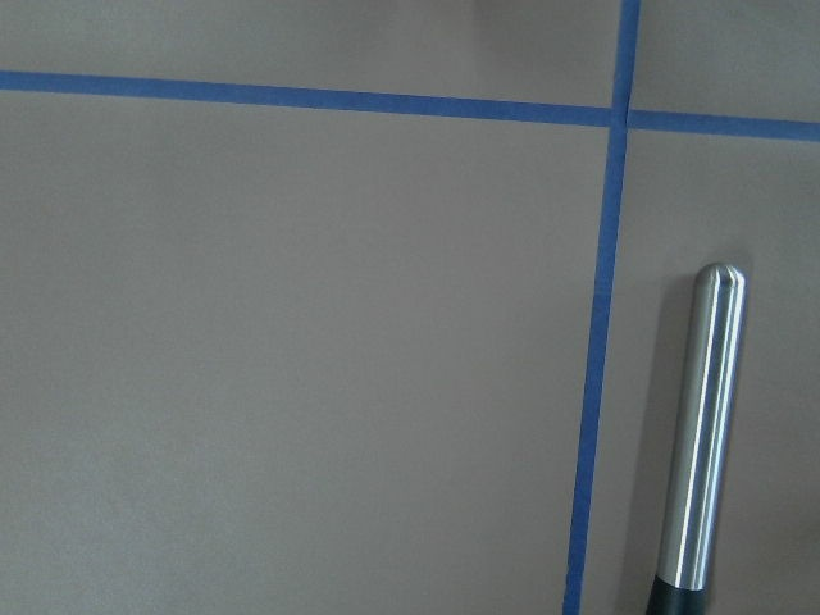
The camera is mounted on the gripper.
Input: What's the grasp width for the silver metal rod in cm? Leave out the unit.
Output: 2.5
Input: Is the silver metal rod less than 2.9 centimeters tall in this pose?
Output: Yep.
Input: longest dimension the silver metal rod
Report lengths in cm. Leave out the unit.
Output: 17.5
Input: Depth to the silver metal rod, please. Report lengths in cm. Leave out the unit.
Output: 30.7
